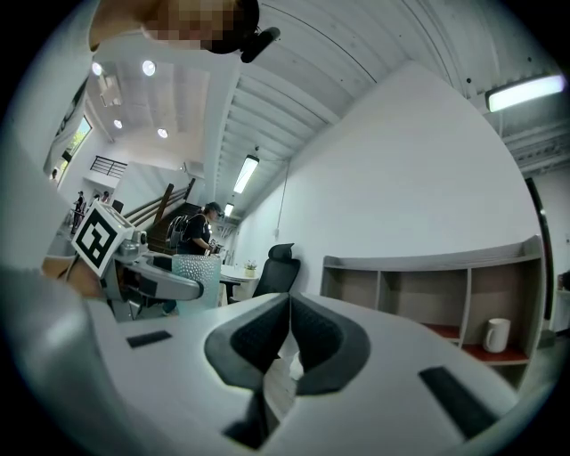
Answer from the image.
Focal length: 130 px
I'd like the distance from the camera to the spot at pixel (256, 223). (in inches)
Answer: 106.0in.
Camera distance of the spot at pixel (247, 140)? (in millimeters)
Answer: 1764mm.
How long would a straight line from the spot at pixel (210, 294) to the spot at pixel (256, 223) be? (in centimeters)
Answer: 257.0cm.
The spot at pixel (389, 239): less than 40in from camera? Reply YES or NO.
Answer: YES.
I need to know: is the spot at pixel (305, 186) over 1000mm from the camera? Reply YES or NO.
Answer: YES.
